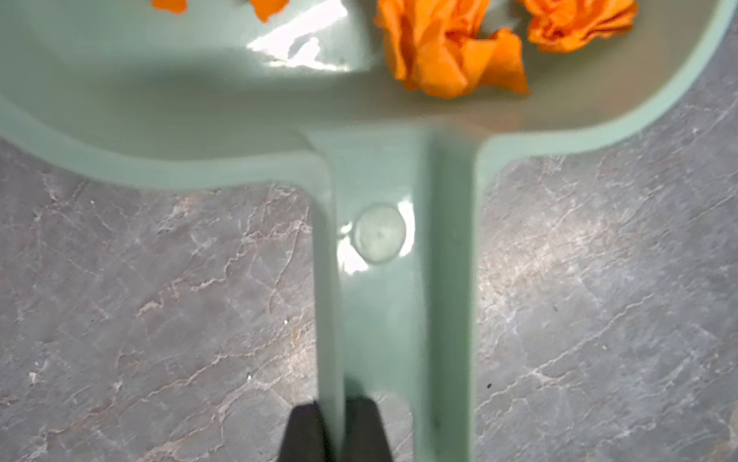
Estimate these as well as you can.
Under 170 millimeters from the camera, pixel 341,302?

yes

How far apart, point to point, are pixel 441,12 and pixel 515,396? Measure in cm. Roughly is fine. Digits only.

24

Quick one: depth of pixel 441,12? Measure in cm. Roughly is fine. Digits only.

9

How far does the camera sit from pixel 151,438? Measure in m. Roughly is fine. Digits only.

0.28

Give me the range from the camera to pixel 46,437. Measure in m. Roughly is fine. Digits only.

0.27

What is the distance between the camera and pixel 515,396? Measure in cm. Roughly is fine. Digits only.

29

